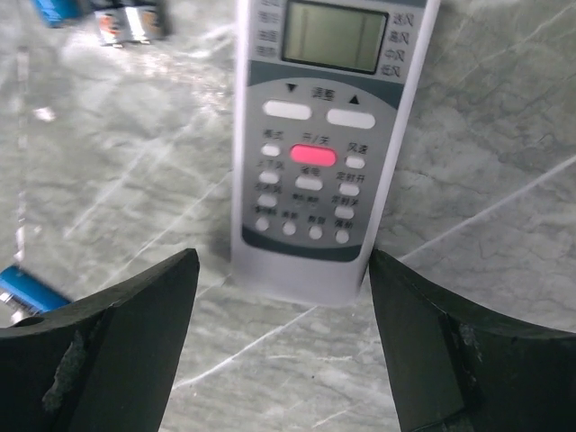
**Question:** Relative to where the hand is now, is the blue battery at (39, 297) left or right?
[1] left
[2] right
**Answer:** [1] left

**Question:** How far are the pincers' tips from the white remote control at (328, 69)?
[1] 172 mm
[2] 79 mm
**Answer:** [2] 79 mm

**Question:** Give me the range from the camera to the blue battery at (39, 297).
[1] 182 mm
[2] 270 mm
**Answer:** [1] 182 mm

